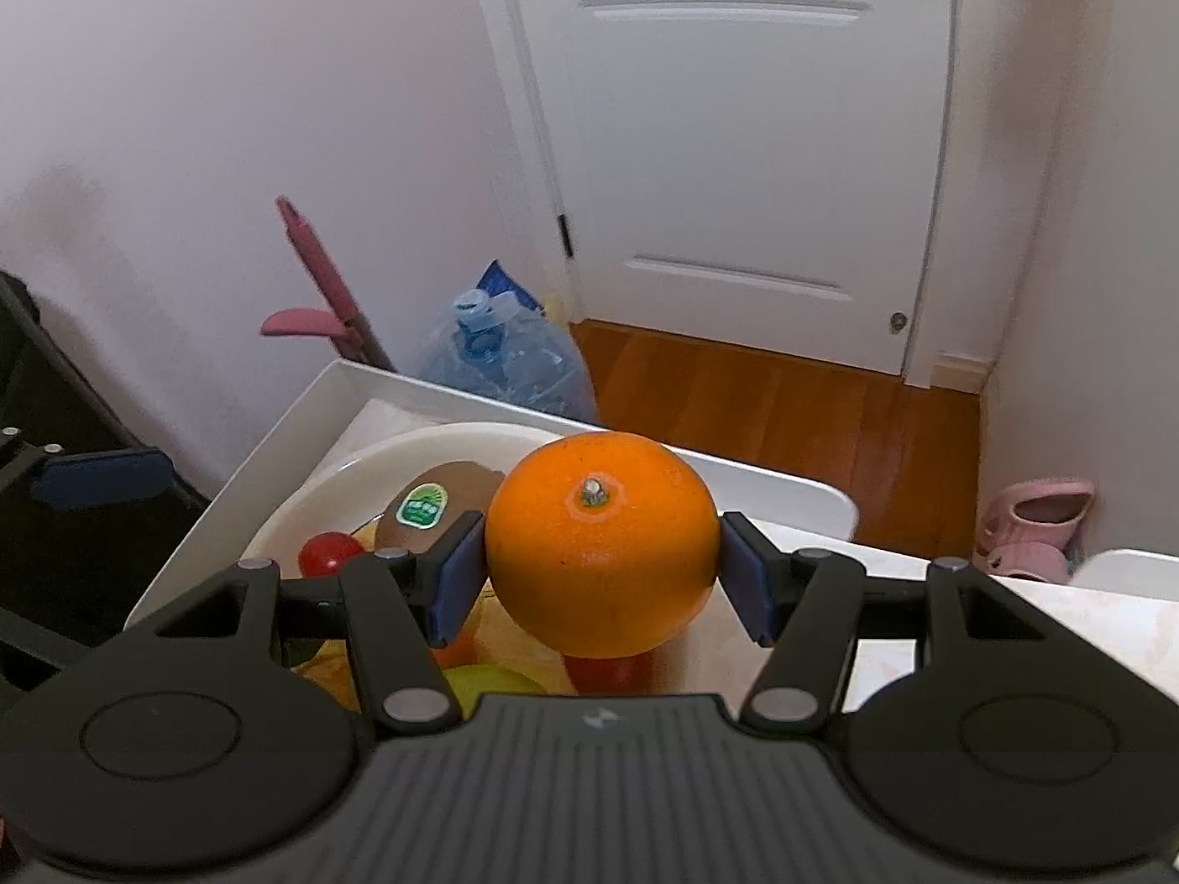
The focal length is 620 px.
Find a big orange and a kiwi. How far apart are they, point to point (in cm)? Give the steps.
Big orange: at (600, 527), depth ≈ 11.2 cm
Kiwi: at (452, 489), depth ≈ 23.5 cm
Offset in the image plane ≈ 5.9 cm
Depth offset = 23.5 - 11.2 = 12.3 cm
Straight-line distance = √(offset in the image plane² + depth offset²) = √(5.9² + 12.3²) = 13.6 cm
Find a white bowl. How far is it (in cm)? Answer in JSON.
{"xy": [358, 489], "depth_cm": 26.5}
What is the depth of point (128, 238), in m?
0.534
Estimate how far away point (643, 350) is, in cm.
140.8
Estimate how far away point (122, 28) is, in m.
0.440
